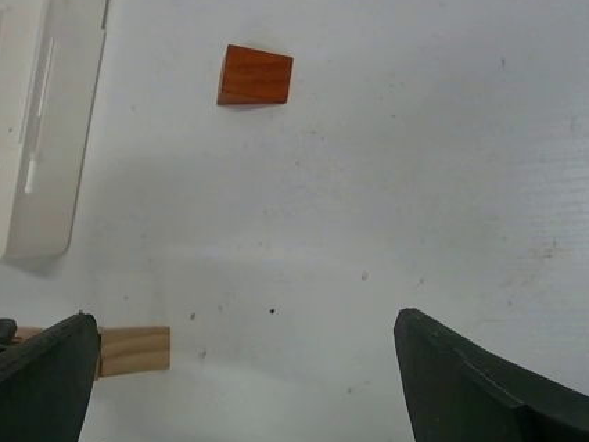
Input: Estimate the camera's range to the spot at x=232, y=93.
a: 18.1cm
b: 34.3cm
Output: b: 34.3cm
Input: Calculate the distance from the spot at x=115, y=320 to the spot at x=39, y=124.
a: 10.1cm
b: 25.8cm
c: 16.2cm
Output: c: 16.2cm
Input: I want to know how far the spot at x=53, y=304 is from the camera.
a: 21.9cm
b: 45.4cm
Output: b: 45.4cm
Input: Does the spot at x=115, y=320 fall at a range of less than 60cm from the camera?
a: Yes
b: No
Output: a: Yes
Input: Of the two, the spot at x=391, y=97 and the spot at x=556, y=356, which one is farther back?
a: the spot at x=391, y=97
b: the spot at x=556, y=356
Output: a: the spot at x=391, y=97
